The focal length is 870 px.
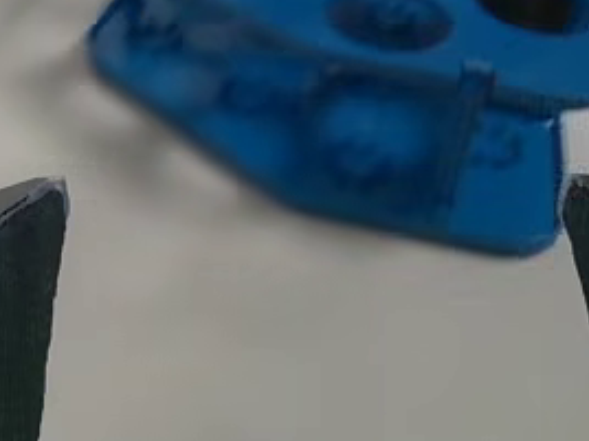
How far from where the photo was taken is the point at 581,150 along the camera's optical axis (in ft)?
0.76

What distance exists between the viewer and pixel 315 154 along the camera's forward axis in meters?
0.21

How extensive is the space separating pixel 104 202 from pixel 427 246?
0.242ft

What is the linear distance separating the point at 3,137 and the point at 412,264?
0.10 metres

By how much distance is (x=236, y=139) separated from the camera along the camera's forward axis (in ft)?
0.69

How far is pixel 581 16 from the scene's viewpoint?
0.20 metres

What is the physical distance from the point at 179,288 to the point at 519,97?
0.08 meters

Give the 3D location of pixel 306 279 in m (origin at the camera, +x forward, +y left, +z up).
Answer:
(0.188, -0.002, -0.012)

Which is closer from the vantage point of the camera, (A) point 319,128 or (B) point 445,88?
(B) point 445,88

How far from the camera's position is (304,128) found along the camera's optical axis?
0.21 metres

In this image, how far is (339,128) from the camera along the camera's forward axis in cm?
21.5

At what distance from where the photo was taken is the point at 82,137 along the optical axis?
212mm

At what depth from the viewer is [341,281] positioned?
0.19 meters

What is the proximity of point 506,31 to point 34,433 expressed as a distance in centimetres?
13.6

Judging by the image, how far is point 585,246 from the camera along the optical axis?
0.332ft

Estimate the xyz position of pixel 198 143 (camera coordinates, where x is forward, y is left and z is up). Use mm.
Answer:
(215, 24, 19)

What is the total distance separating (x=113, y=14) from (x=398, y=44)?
0.09m

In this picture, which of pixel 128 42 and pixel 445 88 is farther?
pixel 128 42

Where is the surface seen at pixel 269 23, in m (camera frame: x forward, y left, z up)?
(0.178, 0.005, 0.041)

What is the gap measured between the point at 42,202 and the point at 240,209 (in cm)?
11.0
